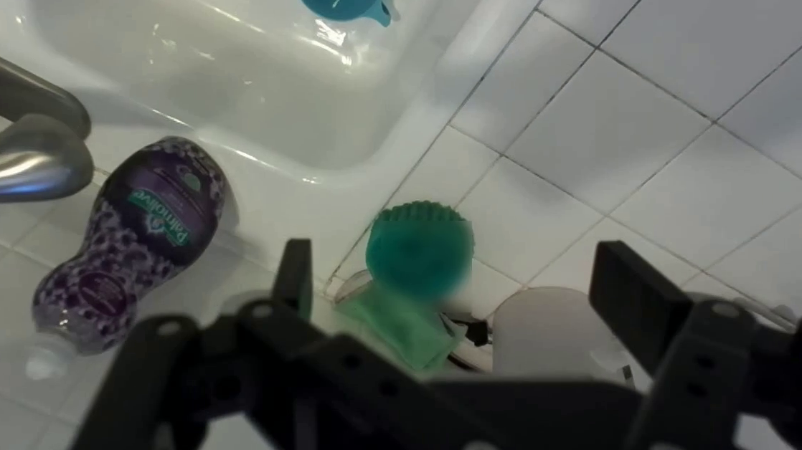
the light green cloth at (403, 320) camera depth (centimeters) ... 54.9
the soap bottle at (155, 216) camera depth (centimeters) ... 43.2
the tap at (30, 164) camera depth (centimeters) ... 31.4
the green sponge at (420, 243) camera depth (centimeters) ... 47.0
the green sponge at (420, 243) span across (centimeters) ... 9.5
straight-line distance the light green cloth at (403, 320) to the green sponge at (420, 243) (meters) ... 0.118
